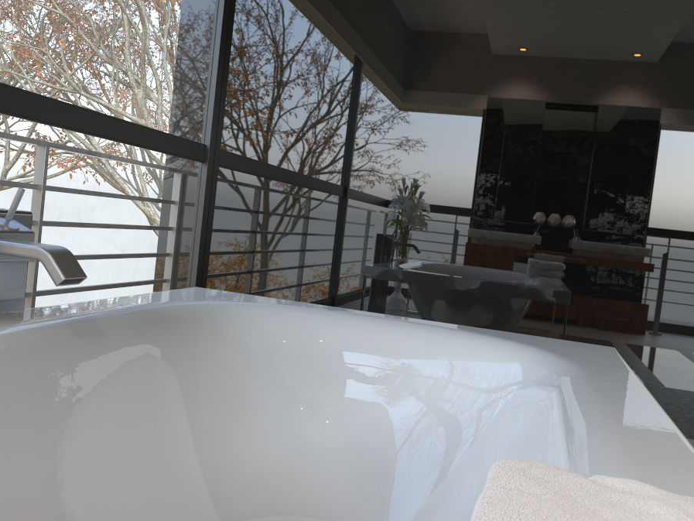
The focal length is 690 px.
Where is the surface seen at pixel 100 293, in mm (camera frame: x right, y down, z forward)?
(-1532, 202, 4314)

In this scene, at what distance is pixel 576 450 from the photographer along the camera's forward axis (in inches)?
38.7

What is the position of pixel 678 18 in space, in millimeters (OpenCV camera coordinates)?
(1443, -1055, 2948)

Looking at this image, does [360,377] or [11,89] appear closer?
[360,377]

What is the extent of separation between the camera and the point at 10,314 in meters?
1.44

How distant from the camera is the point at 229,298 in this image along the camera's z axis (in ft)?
6.83

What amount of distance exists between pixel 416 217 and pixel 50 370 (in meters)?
2.18

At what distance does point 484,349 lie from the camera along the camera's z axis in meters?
1.83

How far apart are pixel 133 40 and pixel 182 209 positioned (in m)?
12.1

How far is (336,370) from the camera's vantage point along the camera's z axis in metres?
1.95

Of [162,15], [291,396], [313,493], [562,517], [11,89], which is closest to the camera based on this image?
[562,517]

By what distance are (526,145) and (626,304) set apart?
0.84m

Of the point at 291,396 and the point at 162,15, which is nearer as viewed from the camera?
the point at 291,396

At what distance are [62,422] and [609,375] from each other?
1131 millimetres

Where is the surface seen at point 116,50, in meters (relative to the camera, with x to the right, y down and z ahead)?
(-4.72, -4.30, 14.14)

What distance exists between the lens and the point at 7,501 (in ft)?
3.80

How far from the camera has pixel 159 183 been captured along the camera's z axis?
19.1 meters

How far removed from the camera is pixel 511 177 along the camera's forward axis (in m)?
3.15

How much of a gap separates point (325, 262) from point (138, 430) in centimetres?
192

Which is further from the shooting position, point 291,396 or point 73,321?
point 291,396

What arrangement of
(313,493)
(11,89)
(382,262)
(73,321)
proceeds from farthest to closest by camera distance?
(382,262)
(11,89)
(313,493)
(73,321)

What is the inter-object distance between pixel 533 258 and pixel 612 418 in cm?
208

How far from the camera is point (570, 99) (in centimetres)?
307
